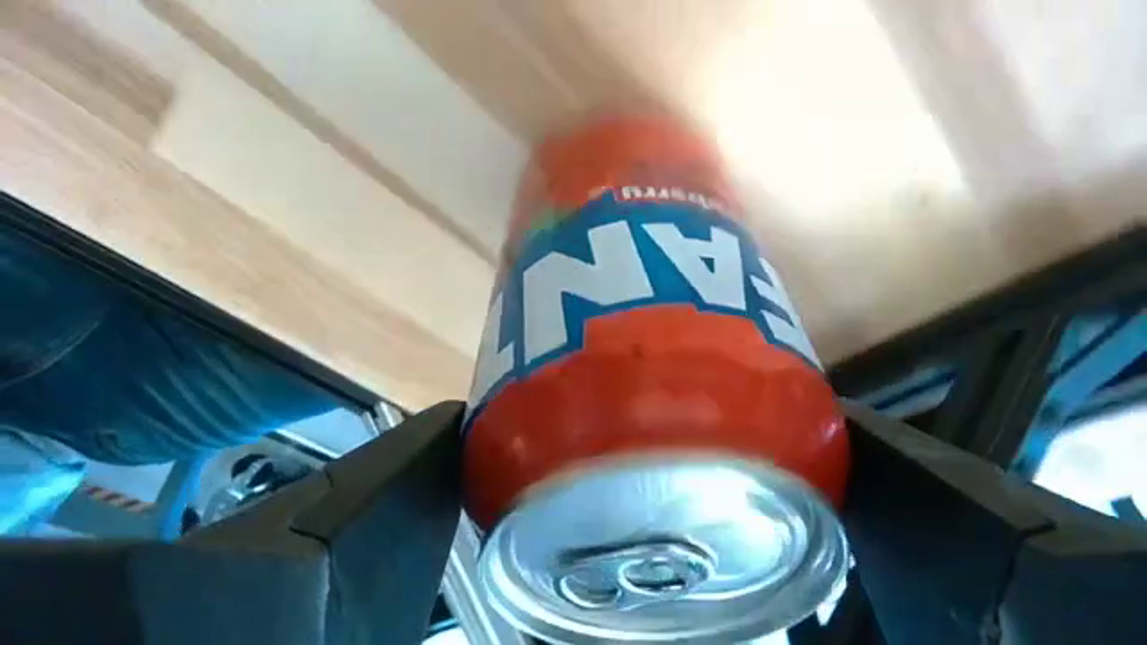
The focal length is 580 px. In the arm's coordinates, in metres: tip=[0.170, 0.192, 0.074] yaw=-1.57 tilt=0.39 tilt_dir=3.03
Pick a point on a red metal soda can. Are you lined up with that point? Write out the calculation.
Red metal soda can: pixel (655, 427)
Spot straight below the gripper: (639, 425)
Gap right in the image ≈ -0.001 m
Gap up in the image ≈ 0.029 m
Image right, in the arm's axes = (cos(yaw), sin(yaw)) = (cos(-1.57), sin(-1.57)) = (0.001, -1.000)
Image up, in the arm's axes = (-sin(yaw), cos(yaw)) = (1.000, 0.001)
Move = gap right × image right + gap up × image up = -0.001 × (0.001, -1.000) + 0.029 × (1.000, 0.001) = (0.029, 0.001) m
Goal = tip + move = (0.170, 0.192) + (0.029, 0.001) = (0.199, 0.193) m
Distance to move = √(0.029² + 0.001²) = 0.029 m
Lined up (within 0.02 m)? 0.029 ≥ 0.02, so no
